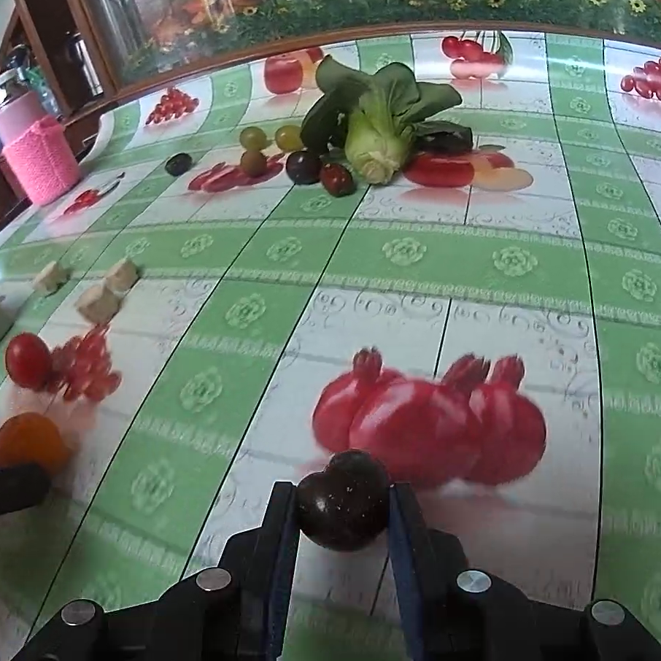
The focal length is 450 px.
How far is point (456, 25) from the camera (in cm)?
80.2
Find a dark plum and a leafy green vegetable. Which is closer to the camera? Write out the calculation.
Dark plum: at (343, 500), depth ≈ 11.2 cm
Leafy green vegetable: at (378, 119), depth ≈ 26.5 cm
Compare the depths: 11.2 < 26.5
Closer to the camera: dark plum
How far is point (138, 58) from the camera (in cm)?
106.7
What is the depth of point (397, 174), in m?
0.28
